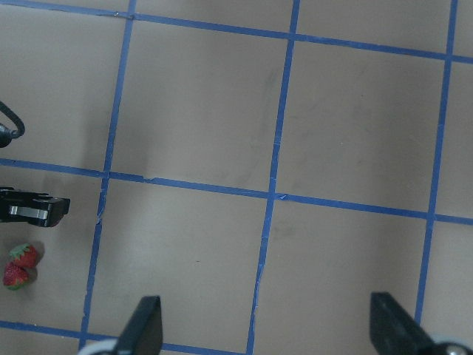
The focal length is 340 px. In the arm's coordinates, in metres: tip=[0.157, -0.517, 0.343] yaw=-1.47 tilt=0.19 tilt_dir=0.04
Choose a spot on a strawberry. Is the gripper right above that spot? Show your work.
Strawberry: pixel (15, 276)
Going straight down, the gripper lands at: (246, 238)
Gap right in the picture ≈ -0.319 m
Gap up in the picture ≈ -0.045 m
Picture right, in the arm's axes = (cos(yaw), sin(yaw)) = (cos(-1.47), sin(-1.47)) = (0.101, -0.995)
Picture up, in the arm's axes = (-sin(yaw), cos(yaw)) = (0.995, 0.101)
Move = gap right × picture right + gap up × picture up = -0.319 × (0.101, -0.995) + (-0.045) × (0.995, 0.101) = (-0.077, 0.313) m
New position = tip + move = (0.157, -0.517) + (-0.077, 0.313) = (0.080, -0.204) m
Distance to move = √((-0.077)² + 0.313²) = 0.322 m
Lined up (within 0.02 m)? 0.322 ≥ 0.02, so no
